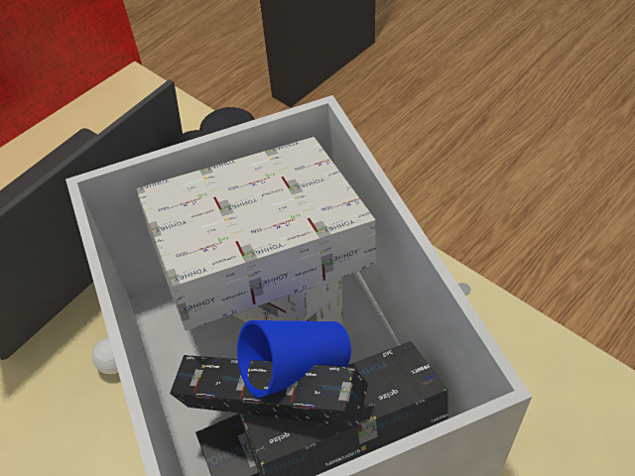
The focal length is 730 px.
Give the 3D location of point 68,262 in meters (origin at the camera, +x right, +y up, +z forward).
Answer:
(-0.297, -0.029, 0.875)

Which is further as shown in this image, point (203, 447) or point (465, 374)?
point (203, 447)

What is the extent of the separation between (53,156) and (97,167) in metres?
0.290

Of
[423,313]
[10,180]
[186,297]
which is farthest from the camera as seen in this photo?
[10,180]

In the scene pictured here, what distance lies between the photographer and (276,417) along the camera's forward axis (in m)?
0.703

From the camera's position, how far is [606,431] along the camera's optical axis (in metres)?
0.787

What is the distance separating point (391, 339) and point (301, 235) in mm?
241

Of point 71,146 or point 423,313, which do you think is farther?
point 71,146

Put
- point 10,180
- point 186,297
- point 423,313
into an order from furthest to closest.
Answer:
point 10,180 → point 423,313 → point 186,297

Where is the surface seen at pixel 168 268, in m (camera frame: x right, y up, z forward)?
(-0.136, -0.028, 0.666)

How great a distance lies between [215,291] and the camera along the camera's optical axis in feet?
2.207

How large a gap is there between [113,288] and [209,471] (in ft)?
0.695

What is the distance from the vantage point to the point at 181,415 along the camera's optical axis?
32.26 inches

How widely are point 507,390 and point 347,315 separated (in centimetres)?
31.6

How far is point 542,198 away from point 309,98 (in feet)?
2.556

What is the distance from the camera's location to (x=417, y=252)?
0.694 meters

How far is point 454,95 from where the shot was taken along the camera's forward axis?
2.267 m

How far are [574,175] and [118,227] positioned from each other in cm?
154.9

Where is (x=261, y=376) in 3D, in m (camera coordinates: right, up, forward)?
(-0.053, -0.130, 0.685)

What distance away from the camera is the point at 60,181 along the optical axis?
0.784m

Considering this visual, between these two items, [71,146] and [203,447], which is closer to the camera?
[203,447]

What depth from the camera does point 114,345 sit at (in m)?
0.628

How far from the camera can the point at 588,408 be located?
0.805m
